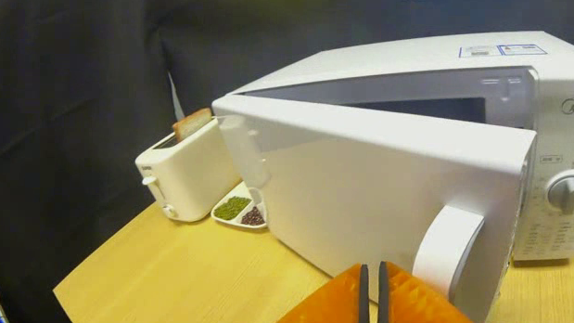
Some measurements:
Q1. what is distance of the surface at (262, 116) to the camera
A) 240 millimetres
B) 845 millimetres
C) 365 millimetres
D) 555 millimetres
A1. A

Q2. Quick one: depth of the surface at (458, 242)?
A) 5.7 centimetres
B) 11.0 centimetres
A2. B

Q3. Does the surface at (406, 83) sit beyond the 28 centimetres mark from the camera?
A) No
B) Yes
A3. A

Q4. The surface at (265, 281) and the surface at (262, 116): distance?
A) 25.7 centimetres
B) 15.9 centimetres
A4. A

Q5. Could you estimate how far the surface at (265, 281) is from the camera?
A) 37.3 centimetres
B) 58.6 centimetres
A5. A

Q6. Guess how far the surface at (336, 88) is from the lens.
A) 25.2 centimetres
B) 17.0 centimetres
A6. A

